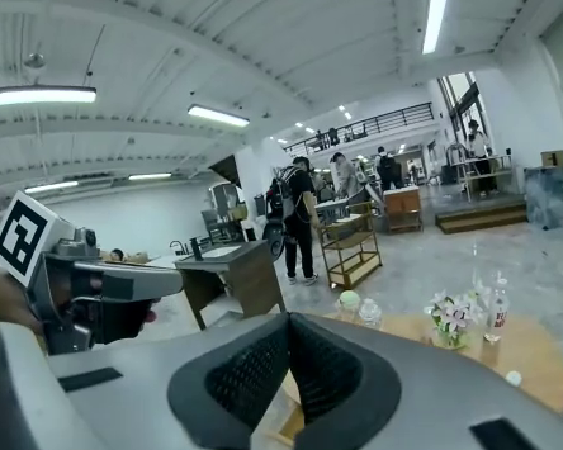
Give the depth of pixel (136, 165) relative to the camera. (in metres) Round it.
Roughly 3.90 m
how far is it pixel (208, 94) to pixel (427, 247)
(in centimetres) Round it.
Roughly 381 cm
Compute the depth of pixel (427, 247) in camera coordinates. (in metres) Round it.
Roughly 2.12 m
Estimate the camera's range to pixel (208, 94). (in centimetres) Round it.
Roughly 248 cm
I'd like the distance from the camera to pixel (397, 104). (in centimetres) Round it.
Roughly 377 cm
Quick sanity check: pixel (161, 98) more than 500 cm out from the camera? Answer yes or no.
No
